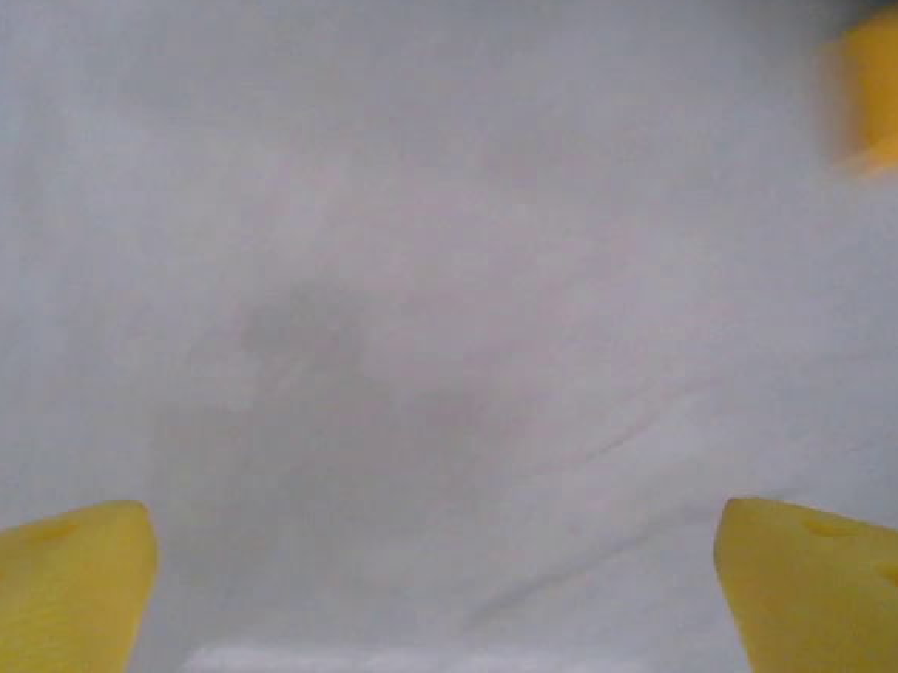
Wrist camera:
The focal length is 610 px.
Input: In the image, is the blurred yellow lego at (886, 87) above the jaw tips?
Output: yes
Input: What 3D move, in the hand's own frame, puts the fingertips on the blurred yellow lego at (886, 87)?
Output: 13.0 centimeters right, 5.3 centimeters up, 11.3 centimeters forward
